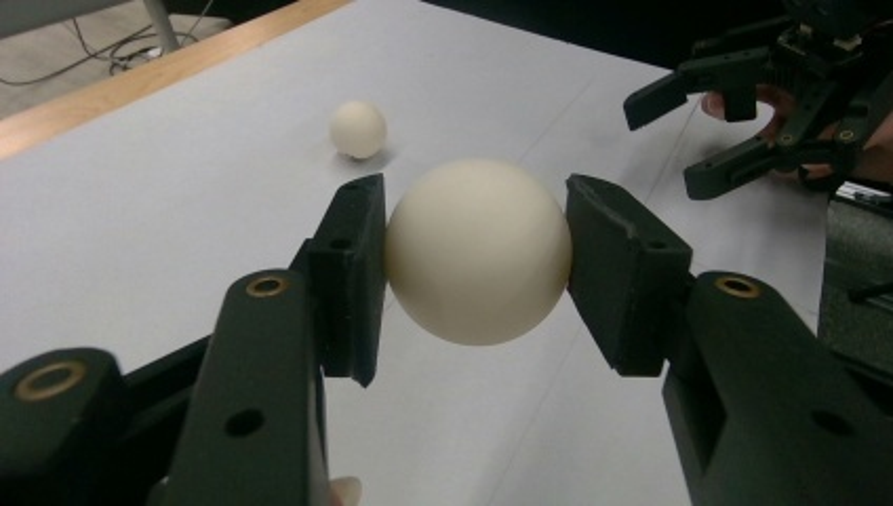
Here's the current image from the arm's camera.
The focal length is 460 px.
Hey, how wide's the white ball located at column 359, row 127? A rough figure will do.
Answer: 39 millimetres.
Guess how far the white ball located at column 359, row 127 is from the lens. A rough figure will do.
Answer: 306 millimetres.
